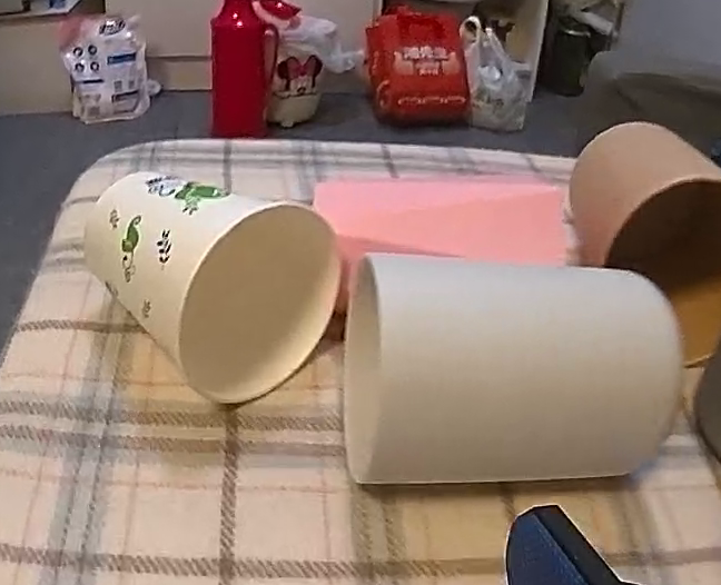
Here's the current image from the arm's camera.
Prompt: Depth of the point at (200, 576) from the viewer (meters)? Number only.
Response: 0.183

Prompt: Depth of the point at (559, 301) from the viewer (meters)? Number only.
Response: 0.196

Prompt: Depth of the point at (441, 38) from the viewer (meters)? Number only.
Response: 1.616

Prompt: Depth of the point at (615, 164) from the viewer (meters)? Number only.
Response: 0.286

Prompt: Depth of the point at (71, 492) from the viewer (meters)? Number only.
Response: 0.198

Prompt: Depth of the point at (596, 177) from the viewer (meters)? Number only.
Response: 0.293

